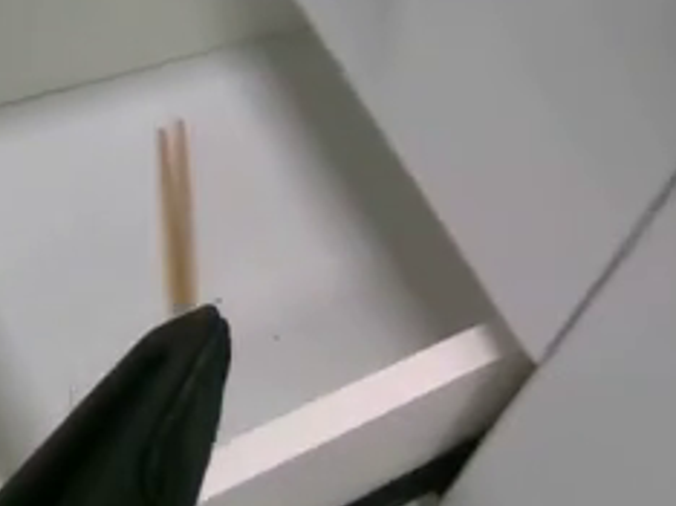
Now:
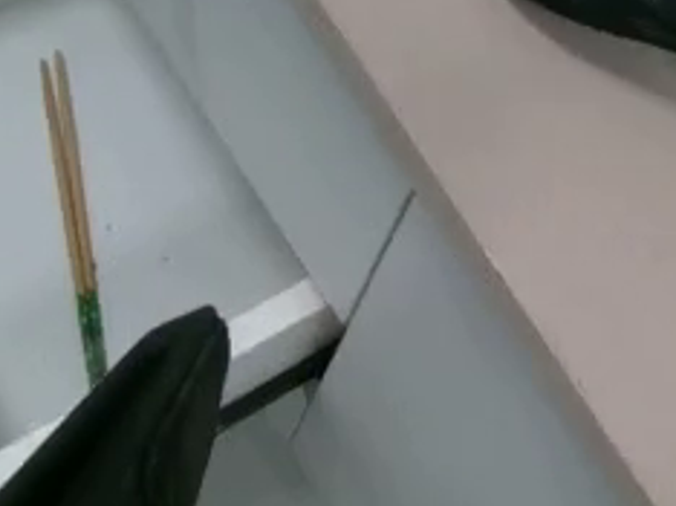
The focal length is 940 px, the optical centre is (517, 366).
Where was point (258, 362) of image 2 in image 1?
[402, 430]
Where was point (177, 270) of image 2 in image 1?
[290, 349]
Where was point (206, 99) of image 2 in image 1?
[387, 93]
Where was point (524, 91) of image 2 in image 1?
out of view
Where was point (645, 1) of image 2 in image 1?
out of view
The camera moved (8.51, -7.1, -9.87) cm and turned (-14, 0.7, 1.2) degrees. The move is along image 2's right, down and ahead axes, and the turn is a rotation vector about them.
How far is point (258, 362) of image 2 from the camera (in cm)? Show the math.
Same point in image 1: (402, 430)
Lens distortion: small
Without the rotation = (402, 430) rotated by (14, -0.7, -1.2) degrees = (388, 201)
Disparity in y = 201 − 362 = -161 px
Pixels from centre = 201 − 366 = -165 px
Depth = (focal length × move down − pixels from centre × move ahead) ÷ disparity = (940 × (-7.1) − (-165) × (-9.87)) ÷ (-161) = (-6674 − 1628.55) ÷ (-161) = -8302.55 ÷ (-161) = 51.6 cm
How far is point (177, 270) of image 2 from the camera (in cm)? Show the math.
Same point in image 1: (290, 349)
Lens distortion: small
Without the rotation = (290, 349) rotated by (14, -0.7, -1.2) degrees = (267, 118)
Disparity in y = 118 − 270 = -152 px
Pixels from centre = 118 − 366 = -248 px
Depth = (focal length × move down − pixels from centre × move ahead) ÷ disparity = (940 × (-7.1) − (-248) × (-9.87)) ÷ (-152) = (-6674 − 2447.76) ÷ (-152) = -9121.76 ÷ (-152) = 60.0 cm
